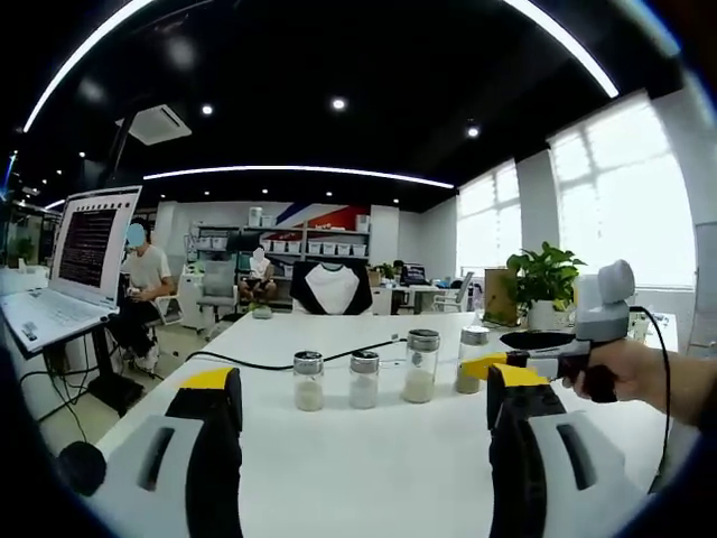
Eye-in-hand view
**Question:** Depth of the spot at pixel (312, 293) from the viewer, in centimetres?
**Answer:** 121 centimetres

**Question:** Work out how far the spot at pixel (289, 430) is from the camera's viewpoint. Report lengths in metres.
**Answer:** 0.24 metres

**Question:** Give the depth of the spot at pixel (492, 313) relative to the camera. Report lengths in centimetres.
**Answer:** 92 centimetres

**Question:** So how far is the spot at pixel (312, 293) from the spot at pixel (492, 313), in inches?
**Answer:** 35 inches

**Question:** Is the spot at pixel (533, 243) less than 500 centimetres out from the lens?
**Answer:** Yes

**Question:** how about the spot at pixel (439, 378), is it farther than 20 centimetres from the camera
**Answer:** Yes

